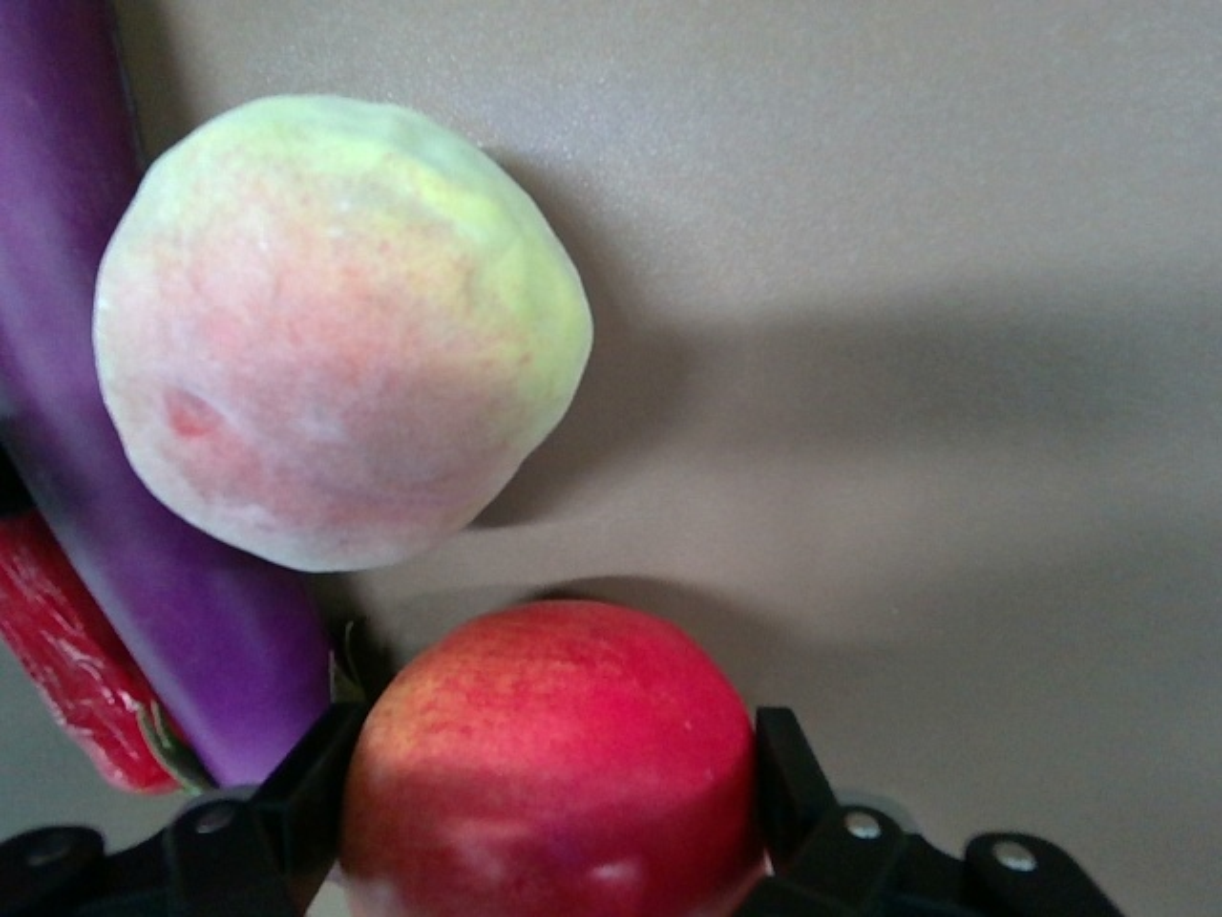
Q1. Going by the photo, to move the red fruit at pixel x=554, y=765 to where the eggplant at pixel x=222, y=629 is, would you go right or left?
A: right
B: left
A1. B

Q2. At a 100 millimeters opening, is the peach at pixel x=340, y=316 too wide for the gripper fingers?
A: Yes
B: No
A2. B

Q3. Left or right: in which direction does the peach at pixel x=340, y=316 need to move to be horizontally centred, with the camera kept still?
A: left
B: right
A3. B

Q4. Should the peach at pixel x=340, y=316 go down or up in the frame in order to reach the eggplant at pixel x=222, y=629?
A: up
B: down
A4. B

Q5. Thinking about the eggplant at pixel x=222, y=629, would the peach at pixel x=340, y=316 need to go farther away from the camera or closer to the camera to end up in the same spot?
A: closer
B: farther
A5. B

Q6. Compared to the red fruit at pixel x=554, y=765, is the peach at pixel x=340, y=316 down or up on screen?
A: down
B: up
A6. B

